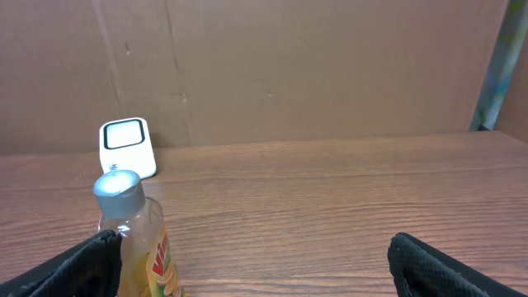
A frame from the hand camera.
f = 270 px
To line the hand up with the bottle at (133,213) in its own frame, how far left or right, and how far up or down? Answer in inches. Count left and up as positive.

[3.6, -2.0]

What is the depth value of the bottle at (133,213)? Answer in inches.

7.5

